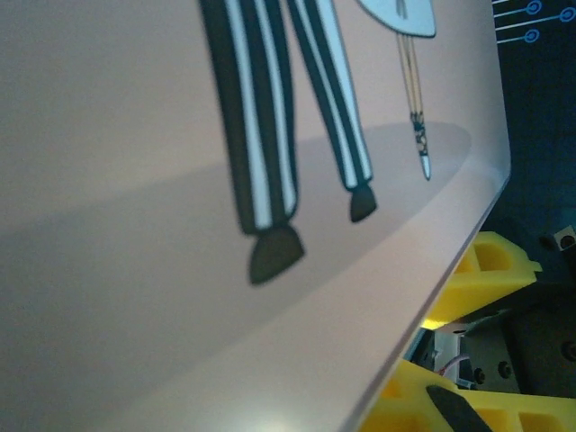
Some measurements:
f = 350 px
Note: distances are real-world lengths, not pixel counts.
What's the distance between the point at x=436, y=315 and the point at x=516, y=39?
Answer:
Straight line: 22.1 inches.
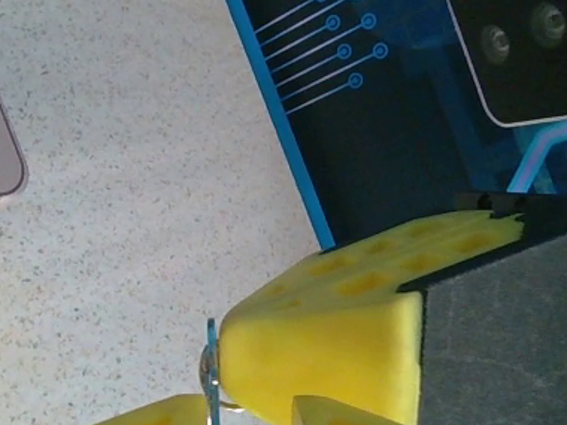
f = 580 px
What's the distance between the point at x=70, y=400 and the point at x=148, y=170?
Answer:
Straight line: 7.6 inches.
